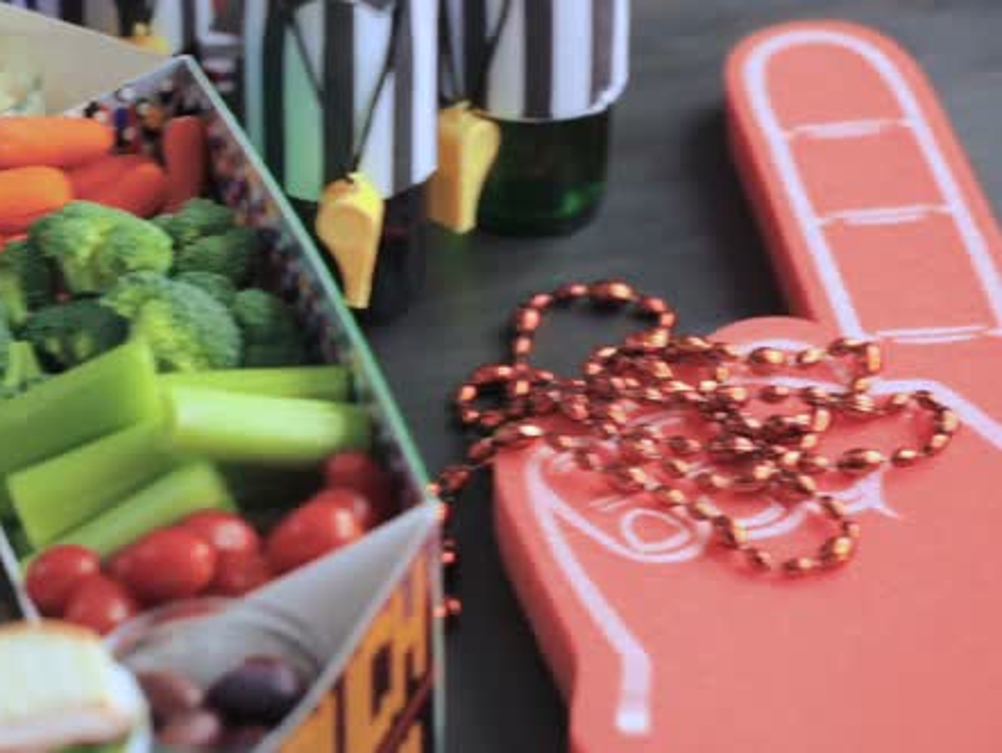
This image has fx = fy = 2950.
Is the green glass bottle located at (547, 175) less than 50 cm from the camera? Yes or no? No
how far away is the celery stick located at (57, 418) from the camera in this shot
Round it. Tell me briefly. 96 cm, roughly.
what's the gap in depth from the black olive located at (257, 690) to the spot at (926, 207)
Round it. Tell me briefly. 33 cm farther.
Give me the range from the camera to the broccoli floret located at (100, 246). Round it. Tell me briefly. The depth is 102 cm.
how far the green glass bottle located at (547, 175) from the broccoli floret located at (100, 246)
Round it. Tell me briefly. Best guess: 23 cm.
